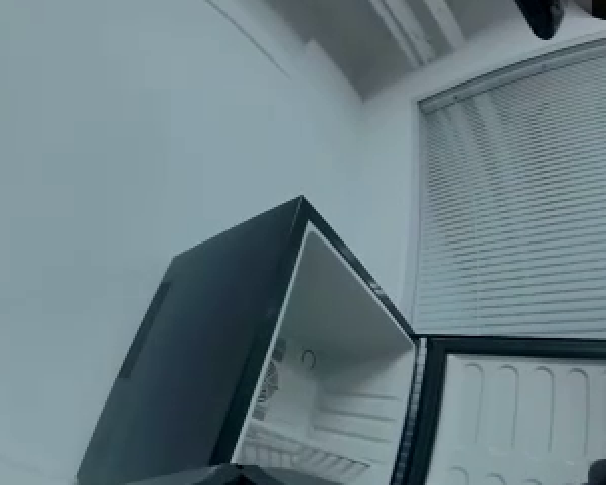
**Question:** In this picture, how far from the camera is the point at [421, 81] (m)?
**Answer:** about 1.478 meters

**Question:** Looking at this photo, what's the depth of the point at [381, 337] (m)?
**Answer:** about 0.566 meters

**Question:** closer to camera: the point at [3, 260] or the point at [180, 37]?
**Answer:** the point at [3, 260]

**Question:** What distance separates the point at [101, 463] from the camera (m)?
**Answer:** about 0.290 meters

